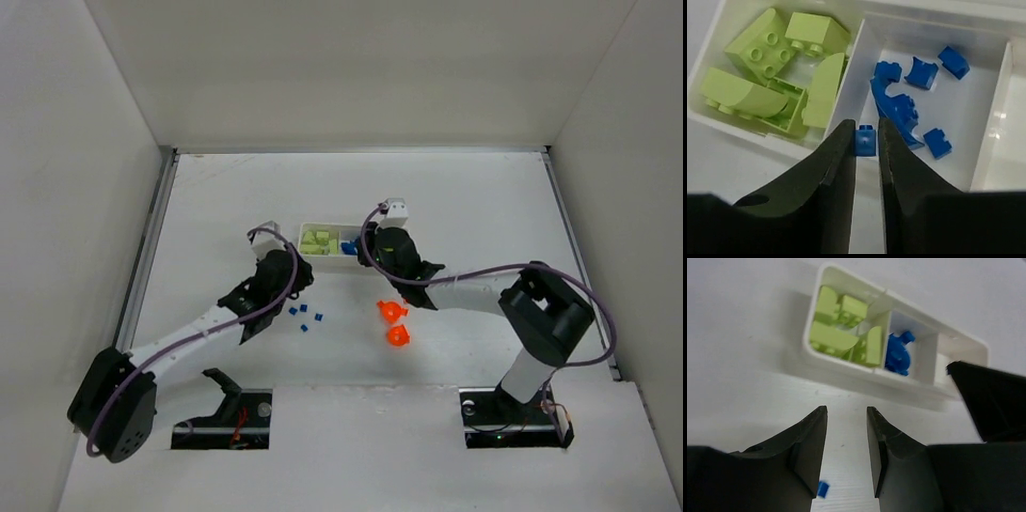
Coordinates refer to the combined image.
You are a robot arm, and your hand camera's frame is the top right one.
What's the z-distance of the white tray at pixel (991, 119) from the camera? Answer: 19.8 cm
how much to nudge the hand left or right for the white tray at pixel (991, 119) Answer: 6.3 cm to the right
